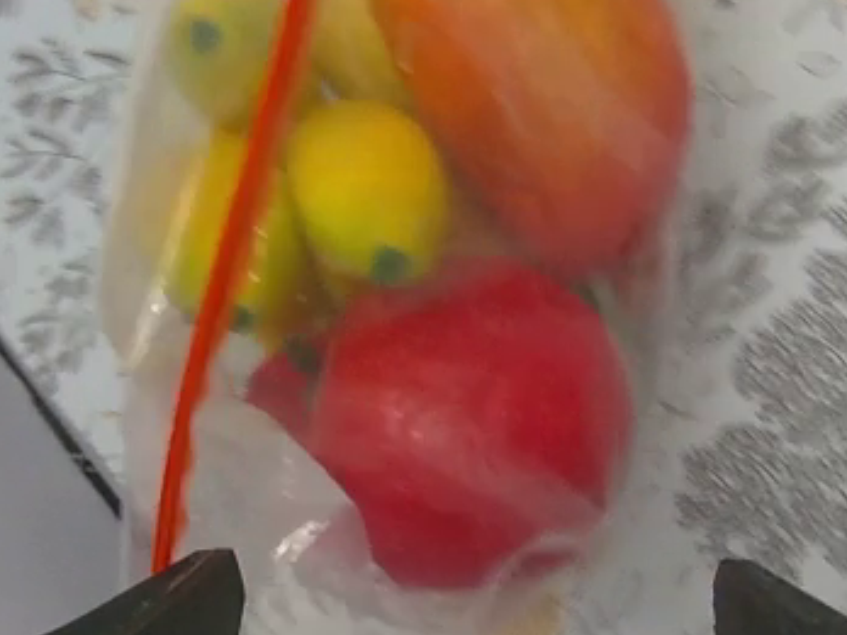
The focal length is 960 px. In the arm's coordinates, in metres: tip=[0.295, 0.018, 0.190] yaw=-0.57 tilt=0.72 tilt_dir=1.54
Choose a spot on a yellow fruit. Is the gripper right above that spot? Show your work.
Yellow fruit: pixel (363, 169)
Going straight down, the gripper lands at: (707, 379)
Gap right in the image ≈ -0.054 m
Gap up in the image ≈ 0.062 m
Image right, in the arm's axes = (cos(yaw), sin(yaw)) = (cos(-0.57), sin(-0.57)) = (0.842, -0.540)
Image up, in the arm's axes = (-sin(yaw), cos(yaw)) = (0.540, 0.842)
Move = gap right × image right + gap up × image up = -0.054 × (0.842, -0.540) + 0.062 × (0.540, 0.842) = (-0.012, 0.081) m
Goal = tip + move = (0.295, 0.018) + (-0.012, 0.081) = (0.283, 0.099) m
Length of the move = √((-0.012)² + 0.081²) = 0.082 m
Lined up (within 0.02 m)? 0.082 ≥ 0.02, so no
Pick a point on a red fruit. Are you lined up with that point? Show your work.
Red fruit: pixel (470, 414)
Going straight down, the gripper lands at: (707, 379)
Gap right in the image ≈ -0.025 m
Gap up in the image ≈ 0.011 m, ignoring height (the point only appears below the landing spot because of the viewpoint)
Image right, in the arm's axes = (cos(yaw), sin(yaw)) = (cos(-0.57), sin(-0.57)) = (0.842, -0.540)
Image up, in the arm's axes = (-sin(yaw), cos(yaw)) = (0.540, 0.842)
Move = gap right × image right + gap up × image up = -0.025 × (0.842, -0.540) + 0.011 × (0.540, 0.842) = (-0.015, 0.023) m
Goal = tip + move = (0.295, 0.018) + (-0.015, 0.023) = (0.280, 0.041) m
Length of the move = √((-0.015)² + 0.023²) = 0.027 m
Lined up (within 0.02 m)? 0.027 ≥ 0.02, so no
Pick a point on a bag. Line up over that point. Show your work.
Bag: pixel (434, 147)
Going straight down, the gripper lands at: (707, 379)
Gap right in the image ≈ -0.042 m
Gap up in the image ≈ 0.067 m
Image right, in the arm's axes = (cos(yaw), sin(yaw)) = (cos(-0.57), sin(-0.57)) = (0.842, -0.540)
Image up, in the arm's axes = (-sin(yaw), cos(yaw)) = (0.540, 0.842)
Move = gap right × image right + gap up × image up = -0.042 × (0.842, -0.540) + 0.067 × (0.540, 0.842) = (0.001, 0.079) m
Goal = tip + move = (0.295, 0.018) + (0.001, 0.079) = (0.296, 0.097) m
Length of the move = √(0.001² + 0.079²) = 0.079 m
Lined up before the move (within 0.02 m)? 0.079 ≥ 0.02, so no
